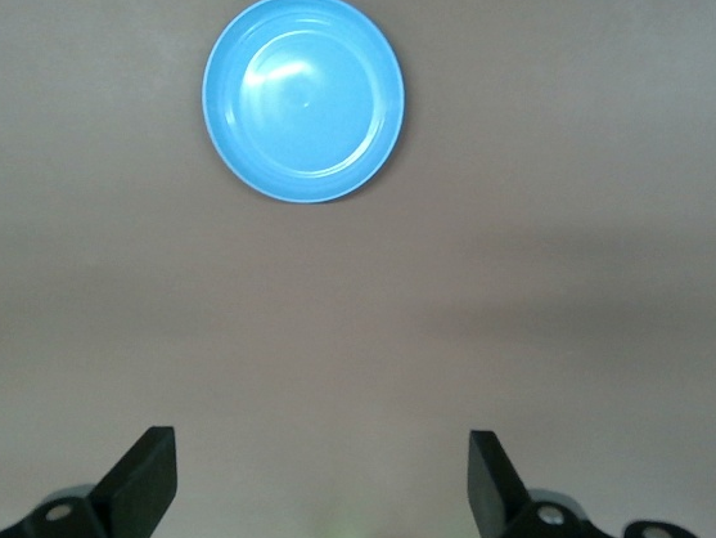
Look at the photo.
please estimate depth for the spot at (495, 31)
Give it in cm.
48.0cm
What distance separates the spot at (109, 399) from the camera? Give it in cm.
61.7cm
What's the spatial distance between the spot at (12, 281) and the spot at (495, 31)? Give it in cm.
60.2cm
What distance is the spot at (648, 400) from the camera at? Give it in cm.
57.9cm
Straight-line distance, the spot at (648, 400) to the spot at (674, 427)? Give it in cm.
4.9cm
